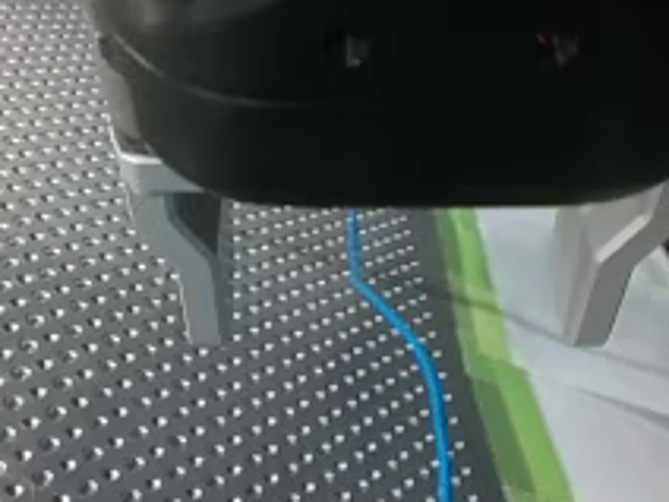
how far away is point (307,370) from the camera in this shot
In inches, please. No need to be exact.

Roughly 22 in

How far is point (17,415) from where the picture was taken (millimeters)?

Roughly 440 mm

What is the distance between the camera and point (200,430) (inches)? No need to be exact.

Roughly 19 in

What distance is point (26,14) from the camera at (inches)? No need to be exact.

Roughly 30 in

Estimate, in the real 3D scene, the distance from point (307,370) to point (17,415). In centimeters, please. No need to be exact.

Roughly 18 cm

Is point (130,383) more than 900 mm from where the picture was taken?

No

